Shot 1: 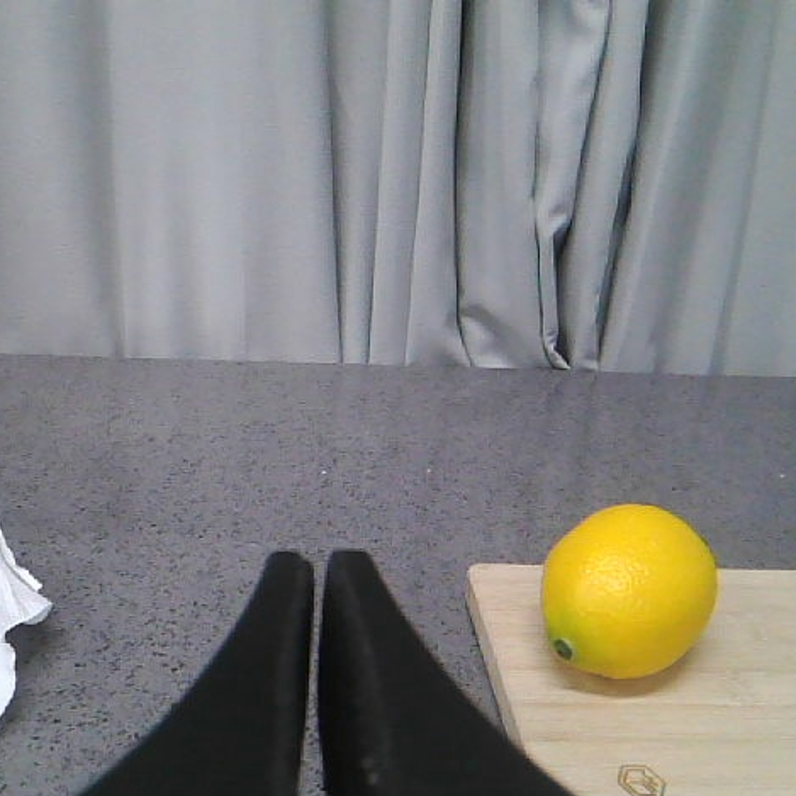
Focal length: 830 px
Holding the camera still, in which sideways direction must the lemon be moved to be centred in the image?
Left
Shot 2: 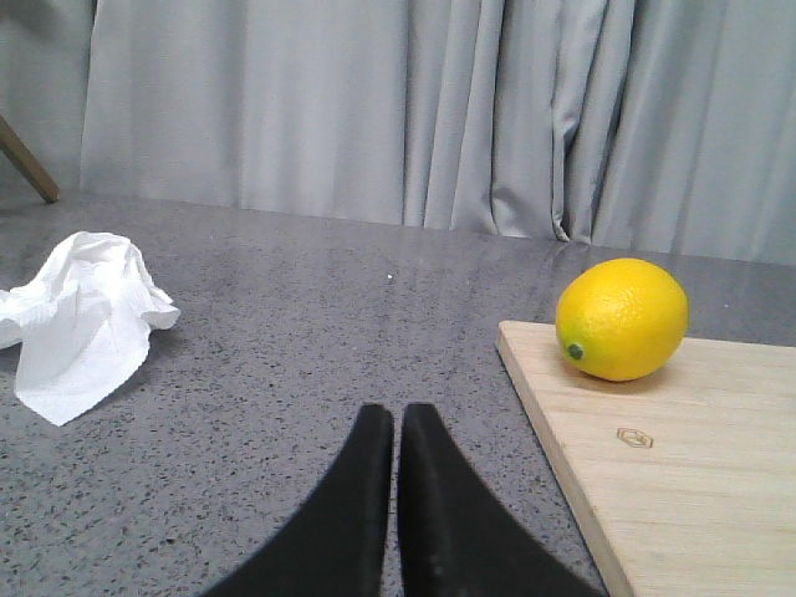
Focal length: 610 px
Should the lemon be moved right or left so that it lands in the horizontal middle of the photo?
Left
